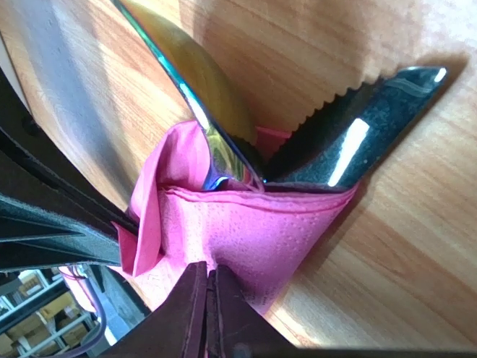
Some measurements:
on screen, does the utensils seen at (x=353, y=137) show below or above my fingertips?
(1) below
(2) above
2
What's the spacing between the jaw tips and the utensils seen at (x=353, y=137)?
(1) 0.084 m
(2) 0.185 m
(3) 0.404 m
1
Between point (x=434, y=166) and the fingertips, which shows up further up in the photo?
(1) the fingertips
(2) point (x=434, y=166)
2
